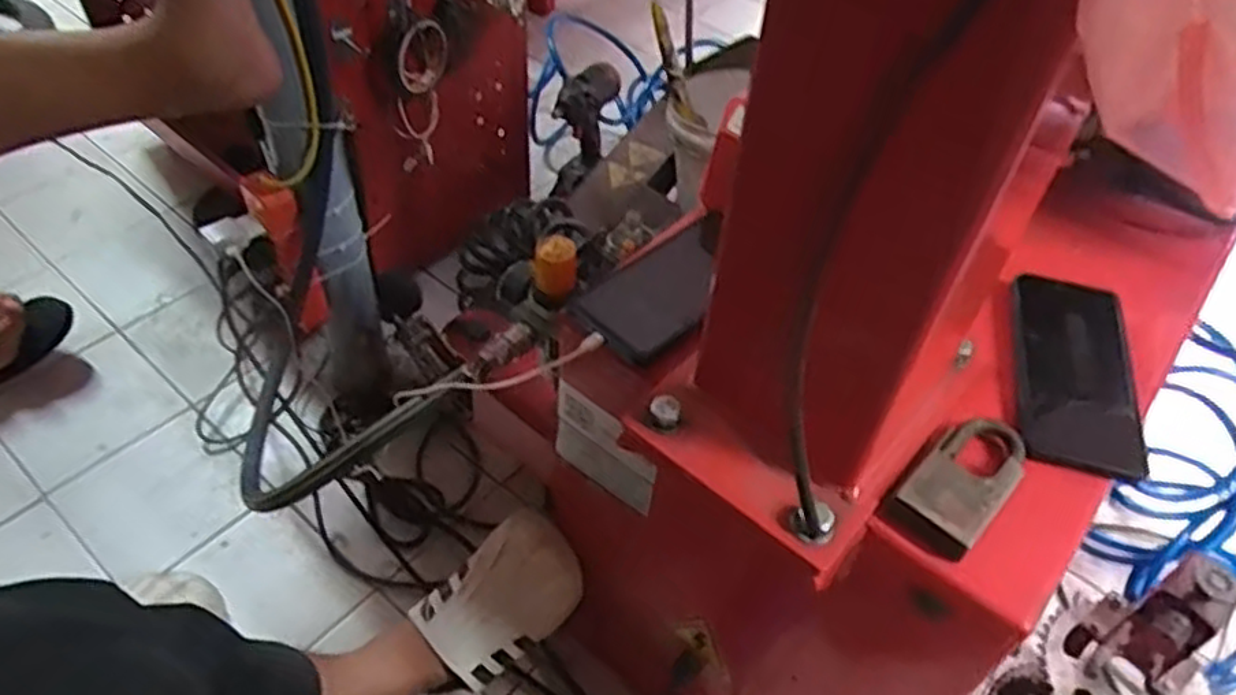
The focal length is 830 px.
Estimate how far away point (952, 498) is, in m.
0.482
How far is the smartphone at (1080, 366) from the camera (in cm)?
57.2
